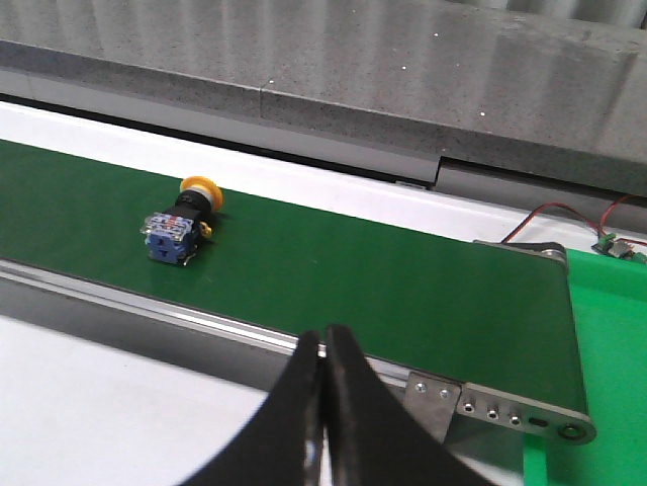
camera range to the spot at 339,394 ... 8 cm.
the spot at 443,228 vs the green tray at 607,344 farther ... The spot at 443,228.
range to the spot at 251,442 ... 7 cm.
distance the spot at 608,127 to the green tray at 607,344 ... 28 cm.
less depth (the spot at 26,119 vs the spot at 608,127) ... The spot at 608,127.
